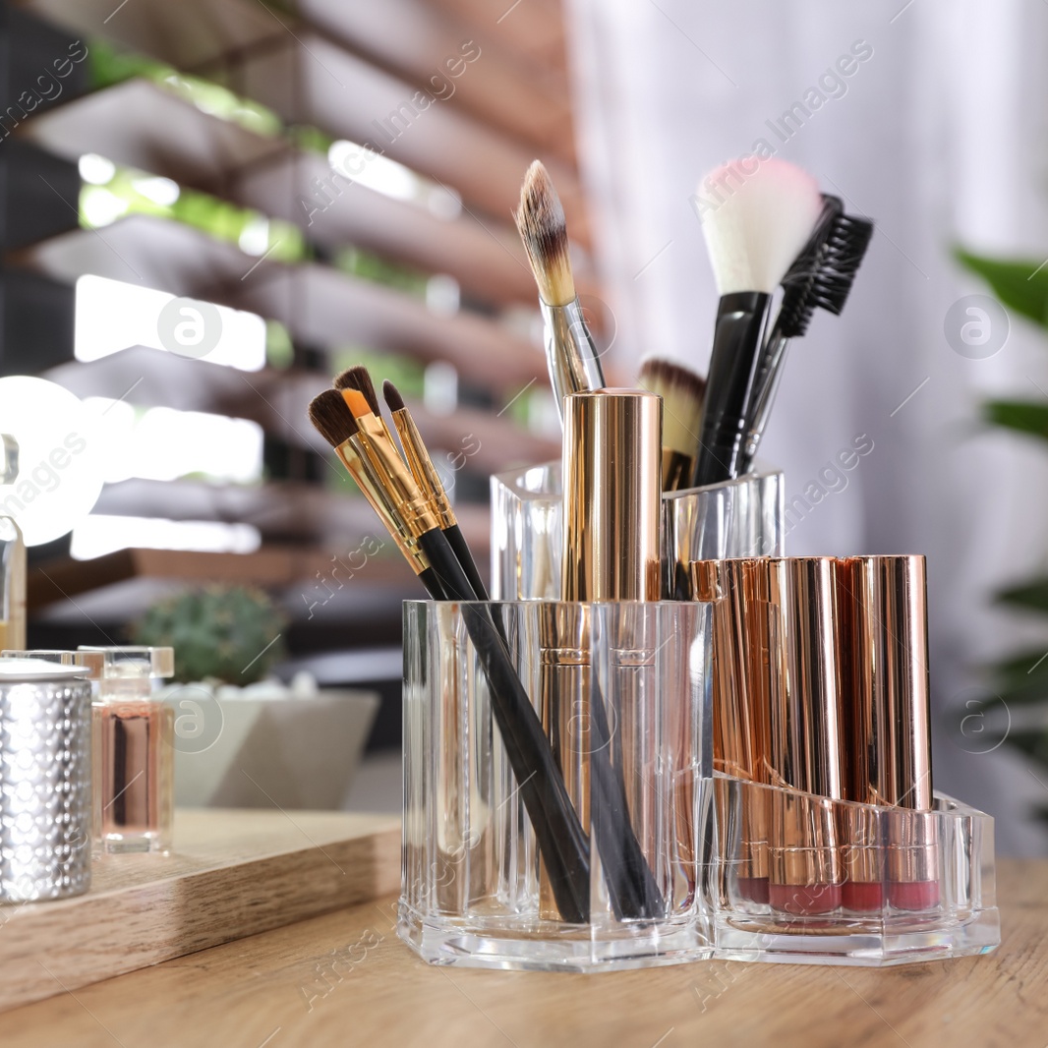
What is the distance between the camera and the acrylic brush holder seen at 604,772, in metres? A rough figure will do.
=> ~0.56m
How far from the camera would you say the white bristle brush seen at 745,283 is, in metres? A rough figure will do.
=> ~0.63m
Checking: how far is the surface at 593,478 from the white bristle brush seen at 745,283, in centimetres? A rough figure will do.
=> ~10cm
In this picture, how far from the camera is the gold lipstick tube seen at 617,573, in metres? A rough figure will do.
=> ~0.57m
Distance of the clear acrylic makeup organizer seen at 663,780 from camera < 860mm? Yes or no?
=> yes
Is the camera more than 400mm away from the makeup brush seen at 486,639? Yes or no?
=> yes
